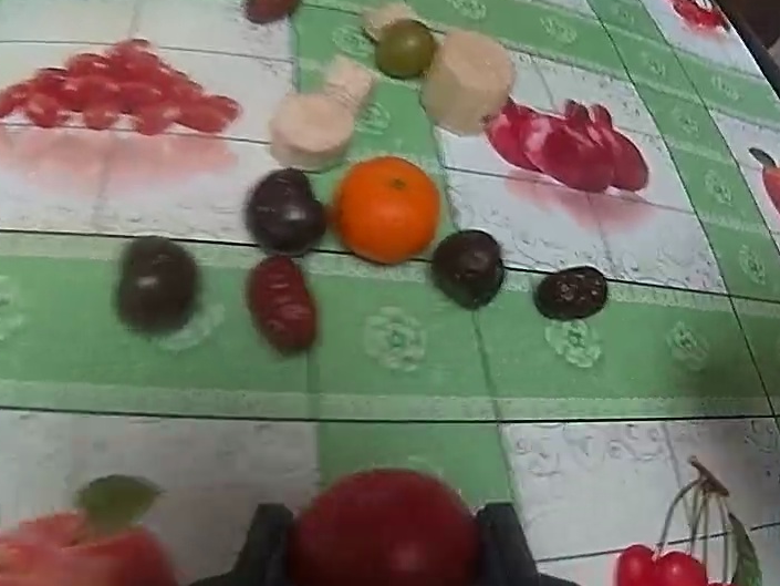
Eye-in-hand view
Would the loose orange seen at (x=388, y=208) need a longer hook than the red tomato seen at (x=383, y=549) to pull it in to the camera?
Yes.
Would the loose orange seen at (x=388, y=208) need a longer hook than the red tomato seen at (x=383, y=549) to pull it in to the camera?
Yes.
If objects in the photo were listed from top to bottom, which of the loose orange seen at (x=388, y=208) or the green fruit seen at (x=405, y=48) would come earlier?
The green fruit.
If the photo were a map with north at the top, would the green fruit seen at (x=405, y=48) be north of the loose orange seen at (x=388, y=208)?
Yes.
